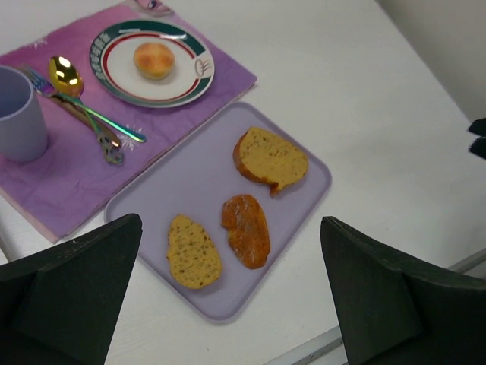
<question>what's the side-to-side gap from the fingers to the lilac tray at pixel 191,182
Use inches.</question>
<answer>Left: 2.6 in</answer>
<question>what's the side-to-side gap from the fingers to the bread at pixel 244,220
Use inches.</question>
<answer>Right: 0.4 in</answer>
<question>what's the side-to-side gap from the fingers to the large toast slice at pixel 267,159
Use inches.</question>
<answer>Right: 1.8 in</answer>
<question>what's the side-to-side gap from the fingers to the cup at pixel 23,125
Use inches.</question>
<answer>Left: 9.3 in</answer>
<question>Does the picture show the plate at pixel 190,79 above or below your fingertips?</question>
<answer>Above</answer>
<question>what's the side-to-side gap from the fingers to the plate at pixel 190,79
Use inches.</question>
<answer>Left: 3.2 in</answer>
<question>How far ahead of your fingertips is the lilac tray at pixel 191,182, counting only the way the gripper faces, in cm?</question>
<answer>Approx. 19.9 cm</answer>
